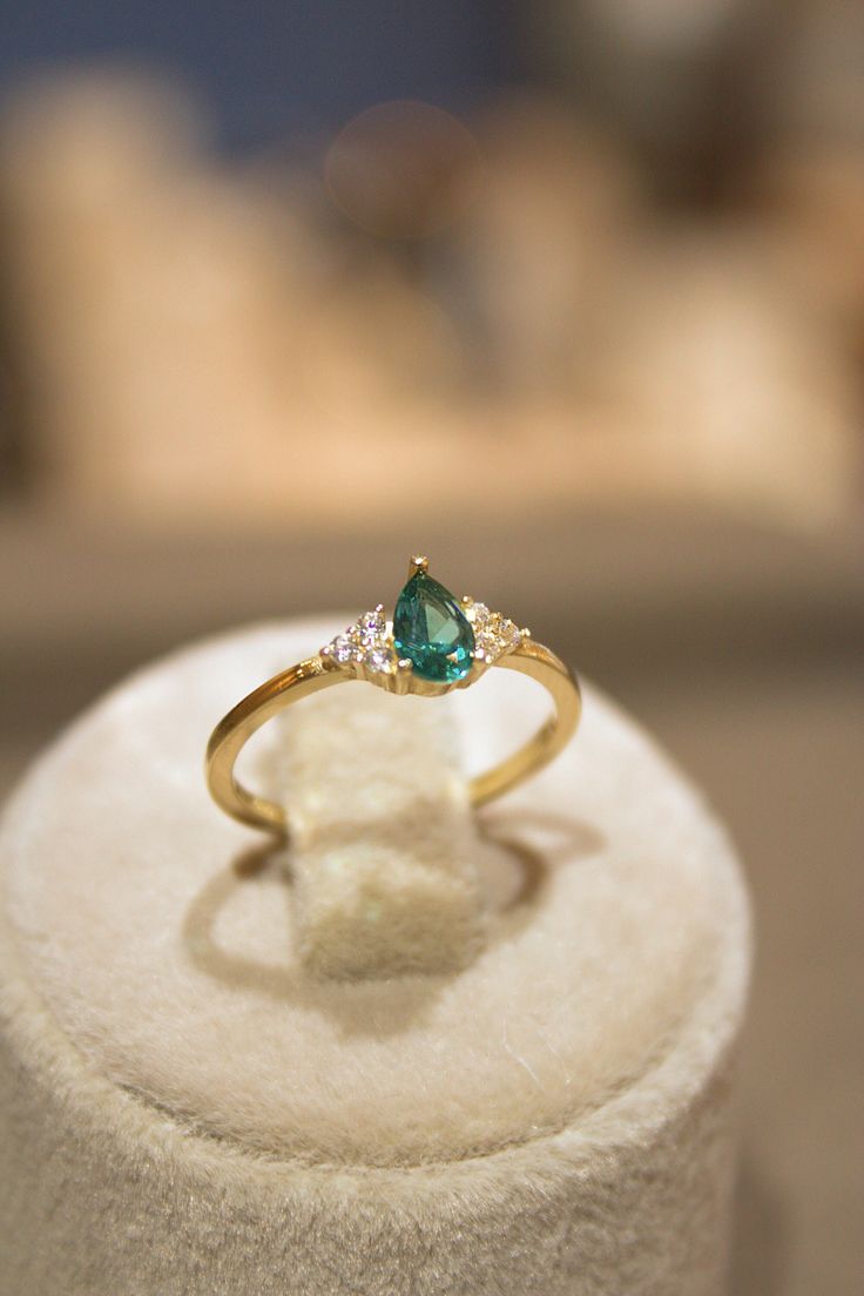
Need depth of the engagement ring at (405, 667) from the camera. Roughly is fine. Tell me briefly. -> Measured from the camera, the engagement ring at (405, 667) is 79 millimeters away.
For the log: distance between the ring shank at (328, 675) and the engagement ring at (405, 667)? Roughly is fine. Tell me briefly. -> The distance from the ring shank at (328, 675) to the engagement ring at (405, 667) is 4 millimeters.
Tell me how far into the scene the green stone at (433, 630) sits, measured from the camera. Roughly is fine. Tell me briefly. -> The green stone at (433, 630) has a depth from the camera of 79 millimeters.
Is the ring shank at (328, 675) nearer than 100 millimeters to the camera or not? Reply YES or NO. -> YES
